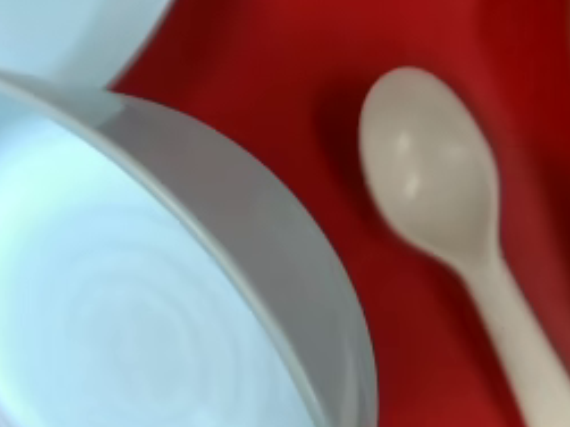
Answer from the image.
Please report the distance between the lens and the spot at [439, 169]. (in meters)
0.190 meters
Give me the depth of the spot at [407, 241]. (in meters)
0.196 meters
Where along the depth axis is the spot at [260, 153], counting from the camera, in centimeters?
19.5 centimeters
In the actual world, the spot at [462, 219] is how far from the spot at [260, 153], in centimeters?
5.6 centimeters
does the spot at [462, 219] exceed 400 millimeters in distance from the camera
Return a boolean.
false
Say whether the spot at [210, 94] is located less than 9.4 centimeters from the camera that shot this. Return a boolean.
false
